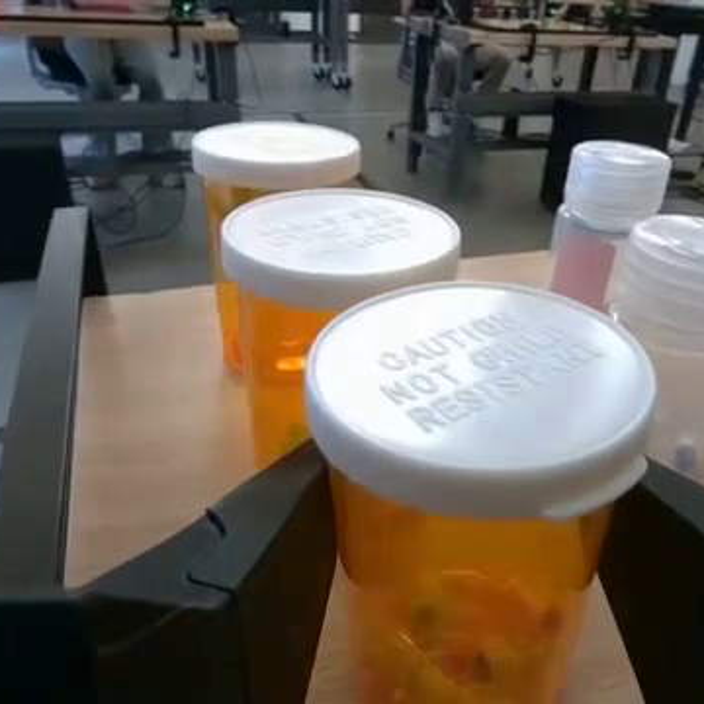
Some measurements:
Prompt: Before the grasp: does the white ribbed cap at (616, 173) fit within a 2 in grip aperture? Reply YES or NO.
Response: YES

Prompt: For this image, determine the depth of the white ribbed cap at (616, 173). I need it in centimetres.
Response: about 20.0 cm

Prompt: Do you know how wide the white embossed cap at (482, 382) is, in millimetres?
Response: about 43 mm

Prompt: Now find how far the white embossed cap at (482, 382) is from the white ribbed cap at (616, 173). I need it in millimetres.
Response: about 145 mm

